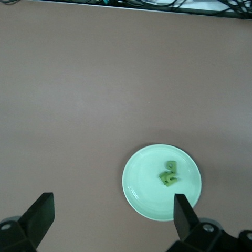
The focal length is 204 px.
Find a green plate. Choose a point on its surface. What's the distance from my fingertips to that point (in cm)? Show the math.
Where the fingertips would meet: at (113, 205), depth ≈ 16.4 cm
Green plate: at (140, 179), depth ≈ 55.0 cm
Ahead = object depth - fingertip depth = 55.0 - 16.4 = 38.6 cm
Right of the fingertips ≈ 4.9 cm
Down from the fingertips ≈ 7.6 cm
Distance = √(ahead² + right² + down²) = √(38.6² + 4.9² + 7.6²) = 39.6 cm
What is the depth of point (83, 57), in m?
0.56
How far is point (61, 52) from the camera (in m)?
0.57
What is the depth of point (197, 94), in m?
0.53
